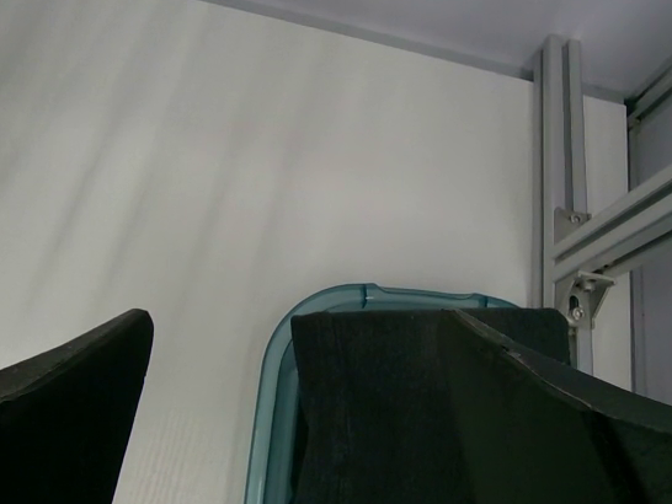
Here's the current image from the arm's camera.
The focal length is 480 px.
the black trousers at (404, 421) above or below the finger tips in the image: below
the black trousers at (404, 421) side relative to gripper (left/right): right
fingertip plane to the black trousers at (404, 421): 1.7 in
